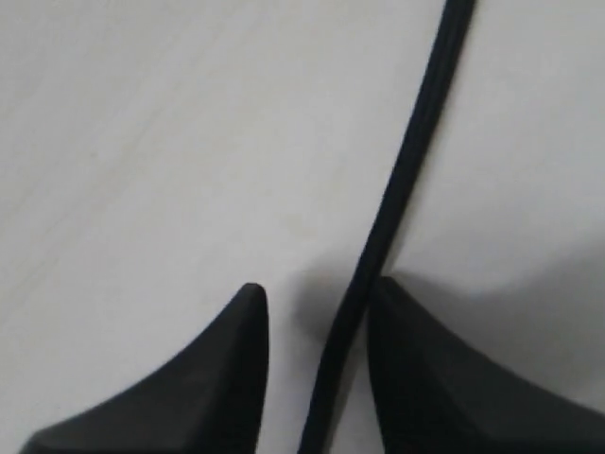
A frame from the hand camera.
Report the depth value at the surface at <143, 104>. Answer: Roughly 14.6cm
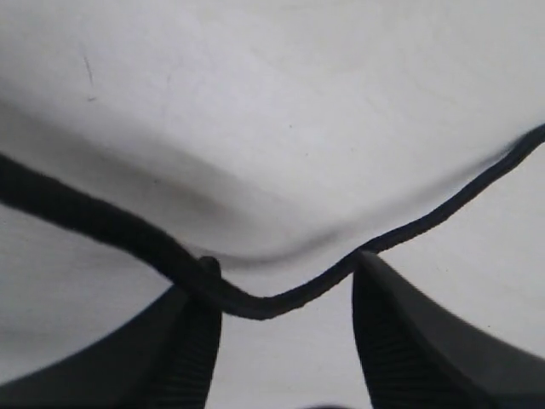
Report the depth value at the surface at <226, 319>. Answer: Roughly 17.0cm
